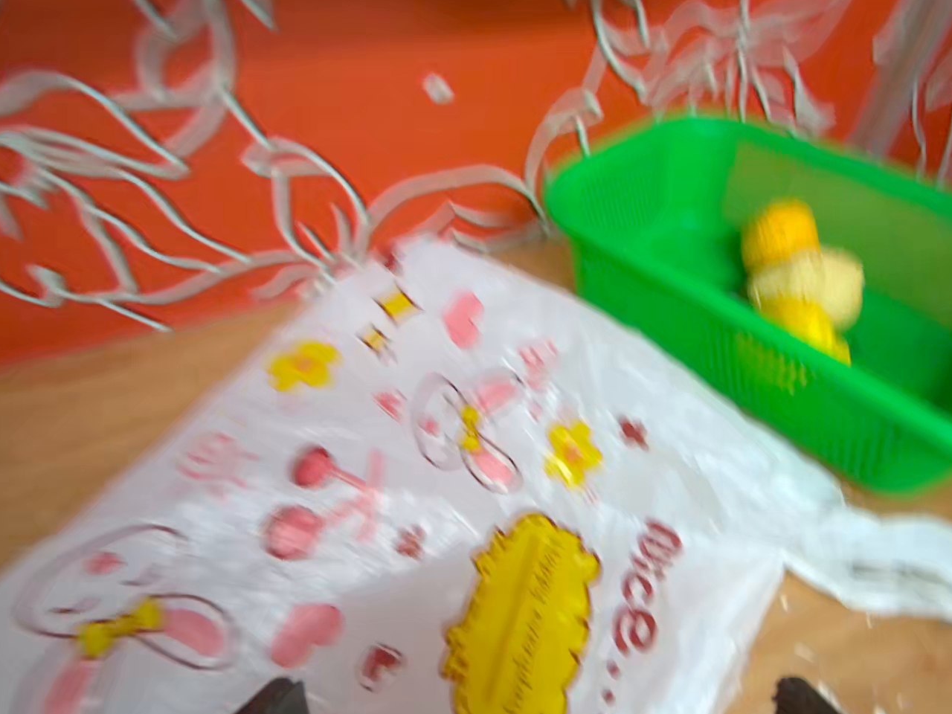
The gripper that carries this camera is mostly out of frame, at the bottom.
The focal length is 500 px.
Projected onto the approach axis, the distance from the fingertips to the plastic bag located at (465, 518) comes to 151 millimetres.
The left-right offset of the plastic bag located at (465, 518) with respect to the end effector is 39 millimetres to the left.
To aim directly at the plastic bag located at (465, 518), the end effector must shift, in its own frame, down.
